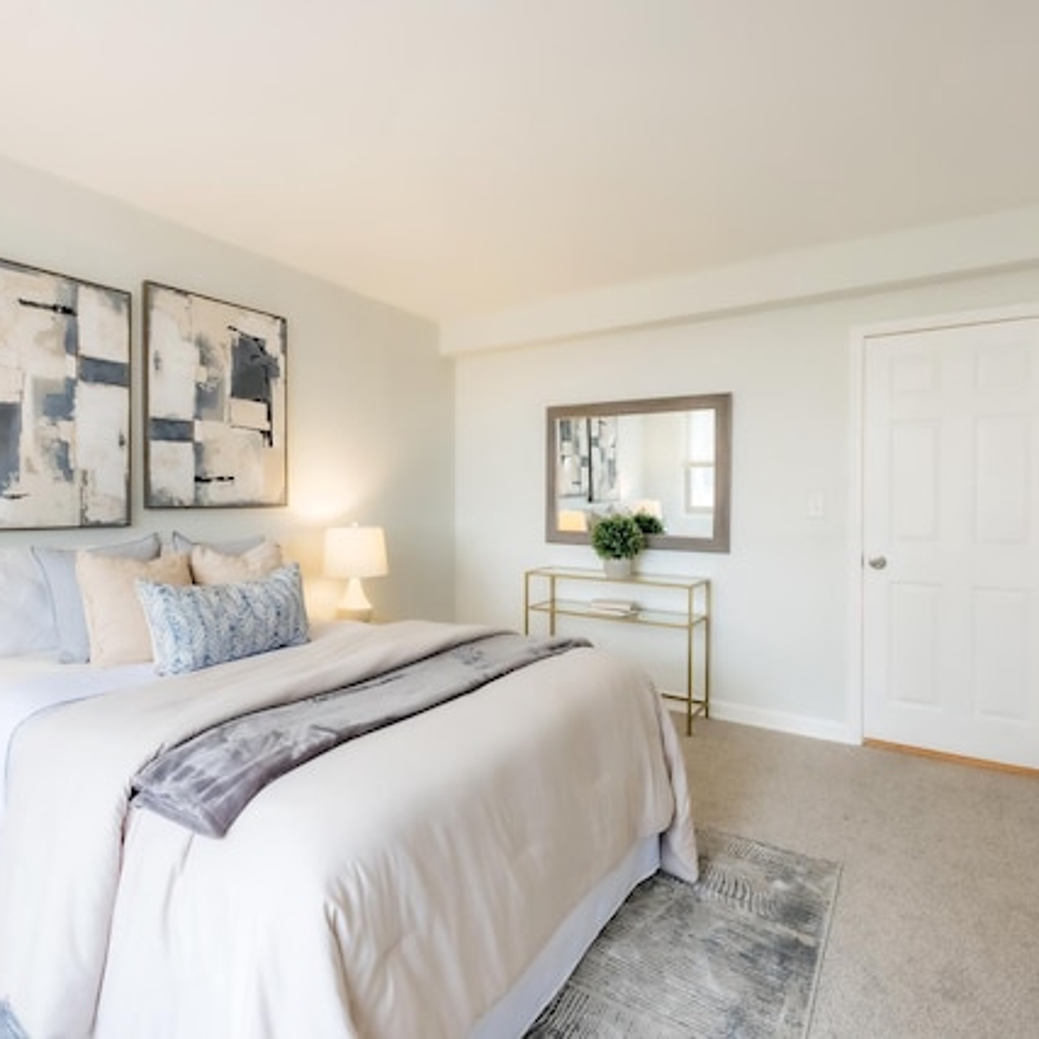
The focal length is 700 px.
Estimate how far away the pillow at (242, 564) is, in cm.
262.3
